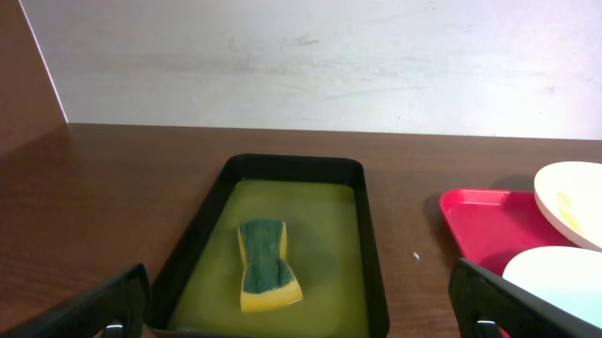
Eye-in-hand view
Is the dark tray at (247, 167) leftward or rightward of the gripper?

Left, that's it.

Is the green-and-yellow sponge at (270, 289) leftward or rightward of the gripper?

Left, that's it.

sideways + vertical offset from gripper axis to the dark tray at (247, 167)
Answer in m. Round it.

Move the gripper 0.08 m left and 0.12 m down.

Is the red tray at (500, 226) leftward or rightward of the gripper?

Right, that's it.

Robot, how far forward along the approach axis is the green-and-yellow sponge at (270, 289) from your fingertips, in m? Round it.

That'd be 0.12 m.

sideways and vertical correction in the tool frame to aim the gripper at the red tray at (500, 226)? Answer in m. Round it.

In the end effector's frame, pointing the fingers straight at the red tray at (500, 226) calls for a shift of 0.24 m right and 0.15 m down.

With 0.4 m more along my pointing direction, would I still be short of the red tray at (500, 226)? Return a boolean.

False

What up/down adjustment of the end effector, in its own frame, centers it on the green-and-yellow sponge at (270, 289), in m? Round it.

Shift 0.14 m down.

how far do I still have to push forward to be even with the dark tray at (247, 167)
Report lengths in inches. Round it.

Approximately 13 in.

